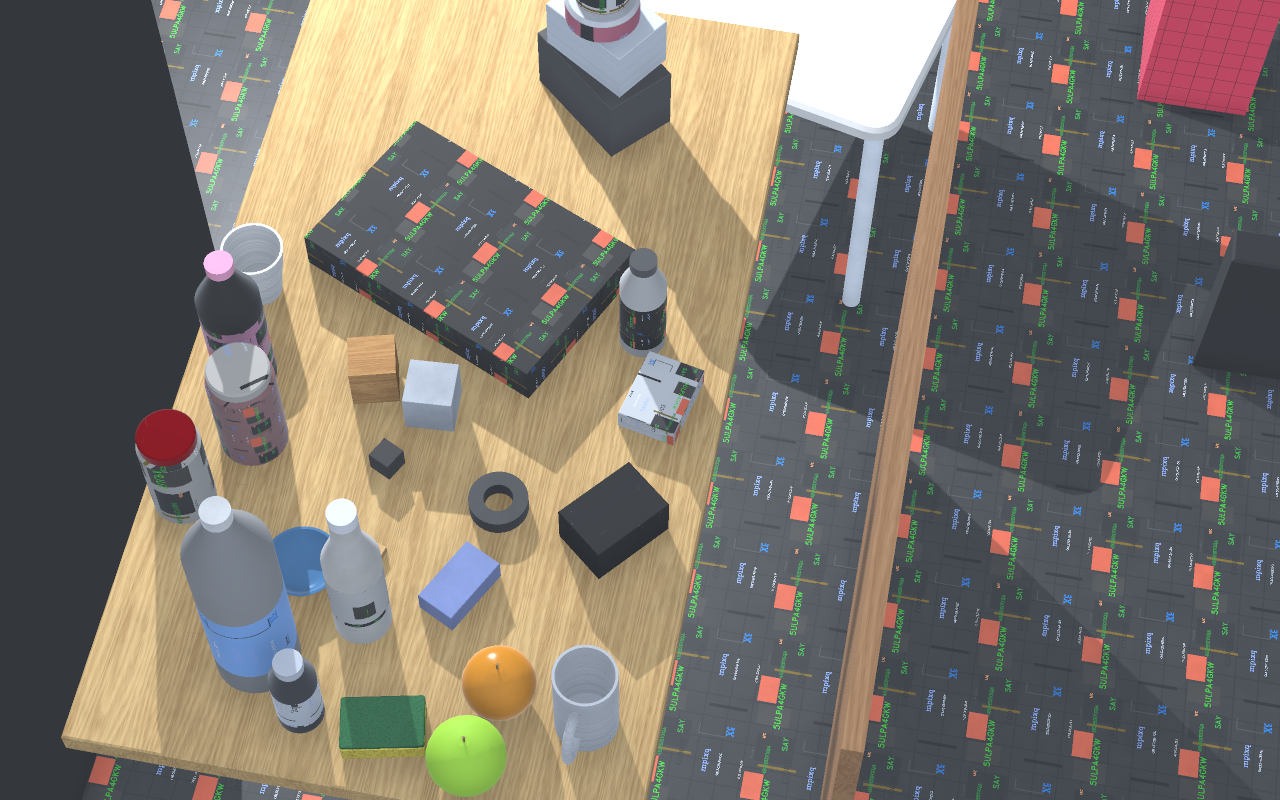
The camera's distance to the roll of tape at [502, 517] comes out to two hundred fifty-six centimetres.
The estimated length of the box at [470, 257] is thirty-two centimetres.
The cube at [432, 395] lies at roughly two hundred sixty centimetres from the camera.
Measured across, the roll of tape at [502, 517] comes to six centimetres.
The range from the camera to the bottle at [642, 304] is two hundred sixty centimetres.
